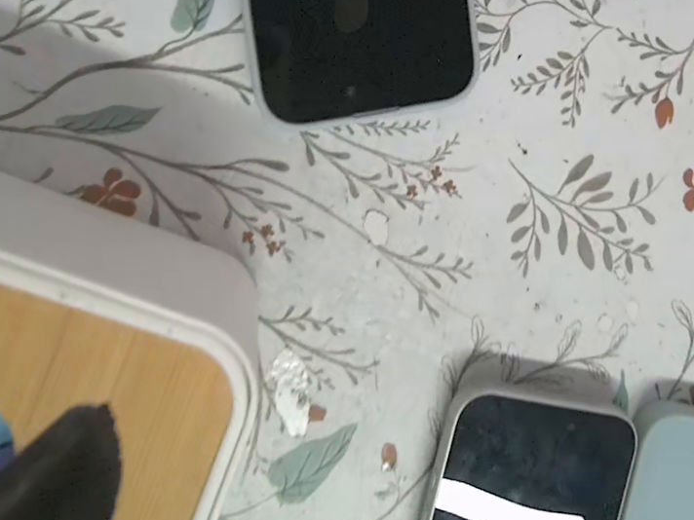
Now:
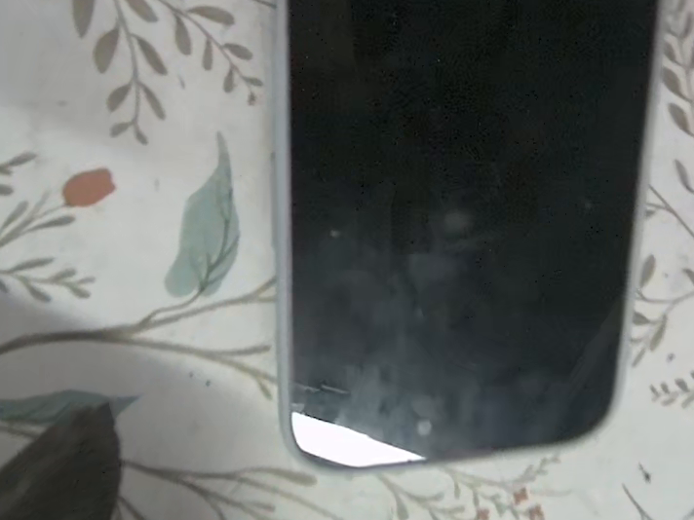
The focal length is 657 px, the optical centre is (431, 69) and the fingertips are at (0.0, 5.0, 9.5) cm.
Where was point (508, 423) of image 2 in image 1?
[408, 86]
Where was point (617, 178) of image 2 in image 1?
out of view
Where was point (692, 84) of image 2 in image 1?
out of view
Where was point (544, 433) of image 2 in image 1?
[434, 93]
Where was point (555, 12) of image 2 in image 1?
out of view
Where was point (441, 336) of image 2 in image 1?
[351, 30]
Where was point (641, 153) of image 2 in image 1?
out of view
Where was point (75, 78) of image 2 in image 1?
out of view
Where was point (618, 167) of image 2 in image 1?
out of view
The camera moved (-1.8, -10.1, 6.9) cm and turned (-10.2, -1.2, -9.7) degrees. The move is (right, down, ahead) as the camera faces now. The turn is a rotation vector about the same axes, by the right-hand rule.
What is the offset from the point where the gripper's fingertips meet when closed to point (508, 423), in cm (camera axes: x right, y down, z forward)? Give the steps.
Match in image 1: (408, 86)
Lens distortion: small
With the camera's turn undone = (408, 86) rotated by (10.2, 1.2, 9.7) degrees = (429, -34)
Parallax in y = -34 - 423 = -457 px
Pixels from centre = -34 - 69 = -103 px
Depth = (focal length * move down - pixels from centre * move ahead) / parallax = (657 * (-10.1) - (-103) * 6.9) / (-457) = (-6635.7 - (-710.7)) / (-457) = -5925 / (-457) = 13.0 cm
Right of the camera ~ 1.5 cm
Down from the camera ~ 6.6 cm
From the fingertips = (right, down, depth) - fingertips = (1.5, 6.6, 13.0) - (0.0, 5.0, 9.5) = (1.5, 1.6, 3.5) cm
Between the fingers? no
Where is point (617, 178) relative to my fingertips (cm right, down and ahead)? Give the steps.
Match in image 1: out of view, so can't triangulate
Depth by eye ~ 12.7 cm
Right of the camera = (x - centre x) * depth / focal length = (617 - 431) * 12.7 / 657 = 3.6 cm
Down from the camera = (y - centre y) * depth / focal length = (178 - 69) * 12.7 / 657 = 2.1 cm
From the fingertips = (right, down, depth) - fingertips = (3.6, 2.1, 12.7) - (0.0, 5.0, 9.5) = (3.6, -2.9, 3.2) cm
Between the fingers? no
